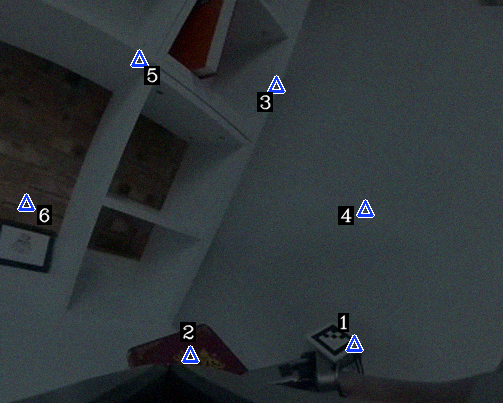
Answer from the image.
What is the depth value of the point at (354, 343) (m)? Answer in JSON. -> {"answer_m": 0.316}
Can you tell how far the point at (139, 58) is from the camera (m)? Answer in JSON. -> {"answer_m": 0.354}
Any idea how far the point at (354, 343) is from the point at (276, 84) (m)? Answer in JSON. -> {"answer_m": 0.589}
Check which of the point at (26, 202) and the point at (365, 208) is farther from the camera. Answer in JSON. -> {"answer": "point at (365, 208)"}
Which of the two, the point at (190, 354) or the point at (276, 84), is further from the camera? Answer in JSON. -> {"answer": "point at (276, 84)"}
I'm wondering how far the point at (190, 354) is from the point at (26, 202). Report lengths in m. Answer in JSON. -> {"answer_m": 0.579}
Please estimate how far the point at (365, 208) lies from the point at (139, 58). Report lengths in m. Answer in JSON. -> {"answer_m": 0.713}
